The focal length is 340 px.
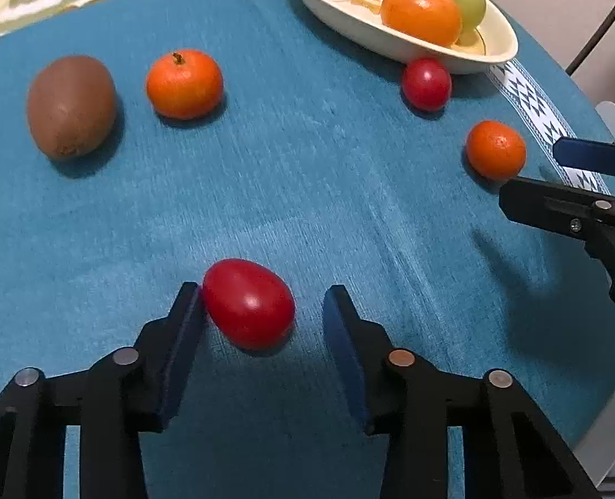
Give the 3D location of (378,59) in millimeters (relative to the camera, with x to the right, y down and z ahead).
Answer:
(52, -125, 202)

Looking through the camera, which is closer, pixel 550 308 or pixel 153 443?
pixel 153 443

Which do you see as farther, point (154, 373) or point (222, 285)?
point (222, 285)

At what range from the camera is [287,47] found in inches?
7.53

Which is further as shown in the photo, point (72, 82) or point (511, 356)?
point (511, 356)

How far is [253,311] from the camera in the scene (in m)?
0.106

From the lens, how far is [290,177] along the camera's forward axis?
0.511 ft

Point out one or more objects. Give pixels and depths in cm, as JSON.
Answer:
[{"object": "red tomato", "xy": [249, 303], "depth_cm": 10.6}, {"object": "kiwi", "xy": [72, 105], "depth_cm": 11.5}]

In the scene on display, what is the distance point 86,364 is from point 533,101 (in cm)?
34.5

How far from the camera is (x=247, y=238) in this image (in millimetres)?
141

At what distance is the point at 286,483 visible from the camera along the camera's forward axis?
10.8 cm

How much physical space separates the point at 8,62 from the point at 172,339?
25.6 centimetres

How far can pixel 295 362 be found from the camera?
0.126 metres

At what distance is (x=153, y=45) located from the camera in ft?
0.577

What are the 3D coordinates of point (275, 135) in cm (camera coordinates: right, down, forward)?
(-1.5, -5.7, 16.3)

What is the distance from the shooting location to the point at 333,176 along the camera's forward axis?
6.30 inches

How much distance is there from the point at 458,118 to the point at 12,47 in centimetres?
34.2

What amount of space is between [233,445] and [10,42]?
1.077ft
